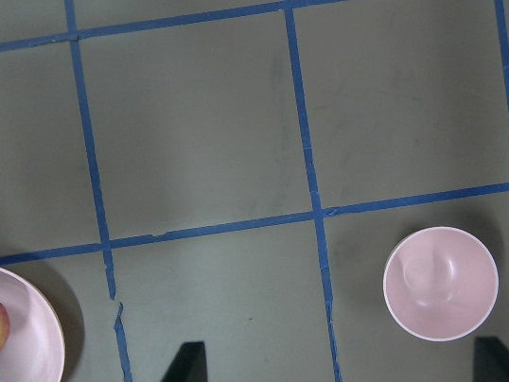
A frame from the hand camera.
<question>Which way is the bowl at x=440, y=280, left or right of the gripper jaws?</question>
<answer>right</answer>
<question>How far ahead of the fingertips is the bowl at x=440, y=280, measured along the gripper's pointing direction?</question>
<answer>33.8cm</answer>
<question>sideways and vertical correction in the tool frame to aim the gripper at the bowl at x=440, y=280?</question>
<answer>14.1cm to the right and 8.0cm down</answer>
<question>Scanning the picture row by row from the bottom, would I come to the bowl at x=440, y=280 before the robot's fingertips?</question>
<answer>no</answer>
